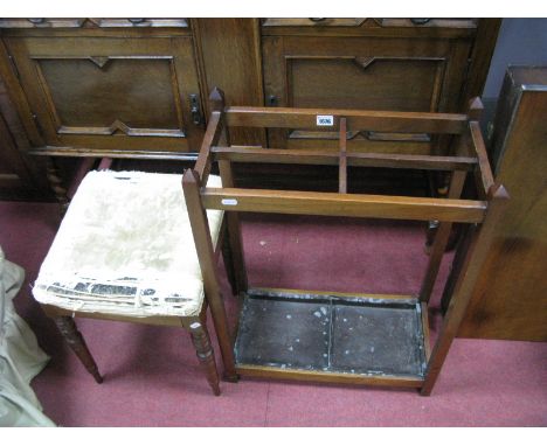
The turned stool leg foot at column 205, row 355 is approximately 4 cm in width.
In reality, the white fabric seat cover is 46 cm wide.
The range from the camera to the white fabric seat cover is 190 cm.
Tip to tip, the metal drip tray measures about 46 cm.
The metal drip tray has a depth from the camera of 214 cm.
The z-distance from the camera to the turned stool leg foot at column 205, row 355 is 196 cm.
